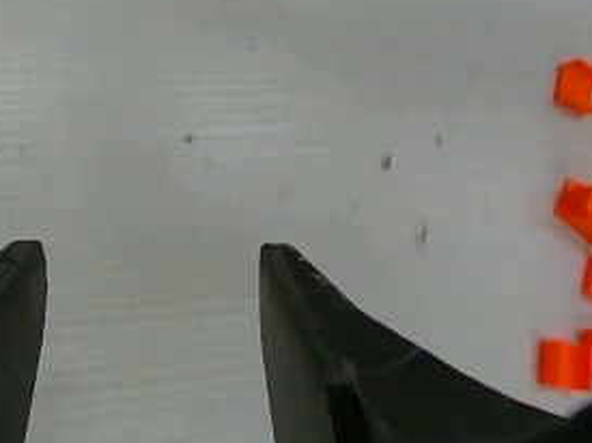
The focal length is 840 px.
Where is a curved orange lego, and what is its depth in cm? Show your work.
Pixel: (582, 76)
Endpoints: (576, 115), (583, 59)
Apparent size = √((583 − 576)² + (115 − 59)²) = 56 px
Physical size ≈ 2.1 cm
Distance from the camera = focal length × physical size / apparent size = 840 × 2.1 / 56 = 31.5 cm
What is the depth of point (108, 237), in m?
0.232
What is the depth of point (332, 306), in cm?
11.1
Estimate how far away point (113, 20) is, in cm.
24.3
